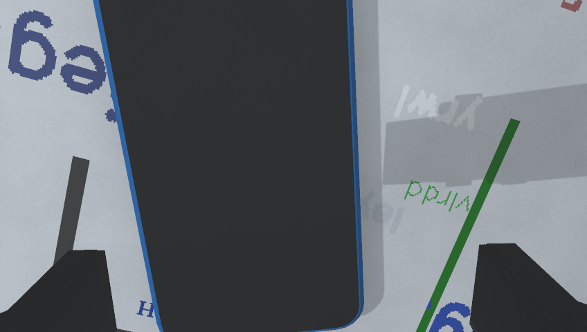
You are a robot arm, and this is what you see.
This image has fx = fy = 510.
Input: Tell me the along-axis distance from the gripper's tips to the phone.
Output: 2.2 inches forward.
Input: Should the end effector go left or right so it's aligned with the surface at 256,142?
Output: The answer is left.
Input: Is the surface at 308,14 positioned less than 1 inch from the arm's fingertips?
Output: No
